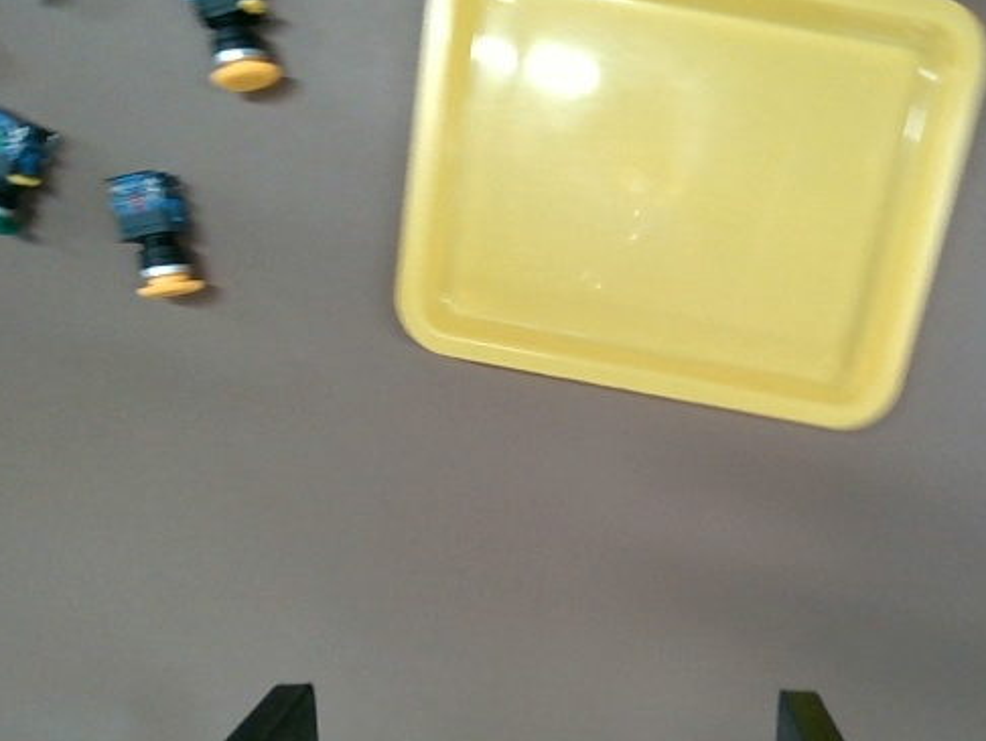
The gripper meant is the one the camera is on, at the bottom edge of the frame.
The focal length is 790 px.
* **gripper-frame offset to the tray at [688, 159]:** Right: 0.07 meters, up: 0.19 meters, forward: 0.37 meters
